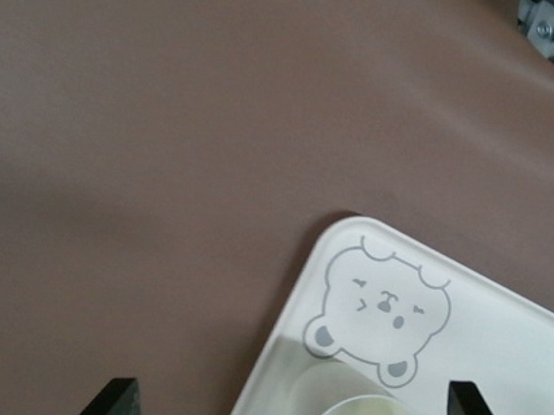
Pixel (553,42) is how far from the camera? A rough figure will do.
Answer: 37 centimetres.
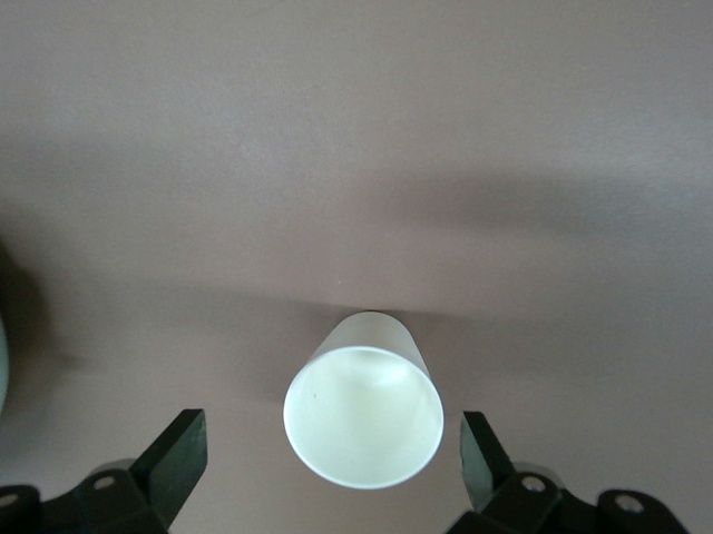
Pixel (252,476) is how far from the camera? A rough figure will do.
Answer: 32 centimetres.
